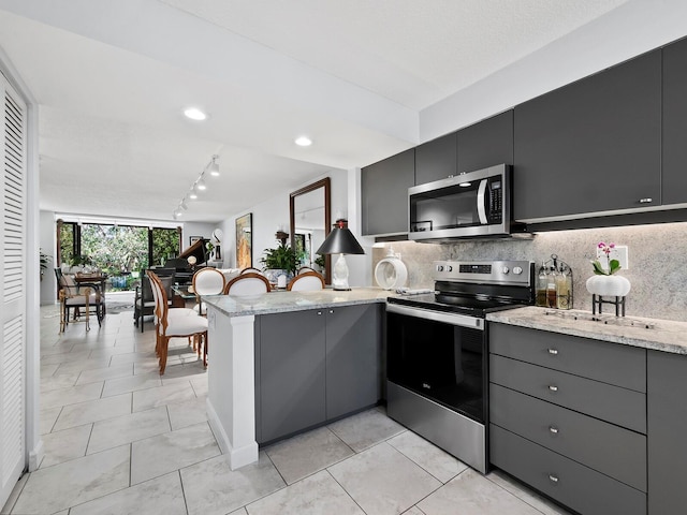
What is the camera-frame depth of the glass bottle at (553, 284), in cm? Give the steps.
Edge pixels: (554, 267), (551, 308)
Actual size across the line of sight ≈ 25.0 cm
Apparent size = sqrt((554 - 551)^2 + (308 - 267)^2) = 41 px
Focal length ≈ 330 px
Distance = focal length * actual size / apparent size = 330 * 25.0 / 41 = 201.2 cm
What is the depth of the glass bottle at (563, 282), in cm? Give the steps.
Edge pixels: (563, 262), (564, 309)
Actual size across the line of sight ≈ 28.2 cm
Apparent size = sqrt((564 - 563)^2 + (309 - 262)^2) = 47 px
Distance = focal length * actual size / apparent size = 330 * 28.2 / 47 = 198.0 cm
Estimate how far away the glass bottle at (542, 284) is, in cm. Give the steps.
Edge pixels: (543, 261), (541, 306)
Actual size across the line of sight ≈ 28.4 cm
Apparent size = sqrt((543 - 541)^2 + (306 - 261)^2) = 45 px
Distance = focal length * actual size / apparent size = 330 * 28.4 / 45 = 208.3 cm
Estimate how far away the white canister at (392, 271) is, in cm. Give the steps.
Edge pixels: (390, 248), (390, 290)
Actual size across the line of sight ≈ 37.7 cm
Apparent size = 290 - 248 = 42 px
Distance = focal length * actual size / apparent size = 330 * 37.7 / 42 = 296.2 cm
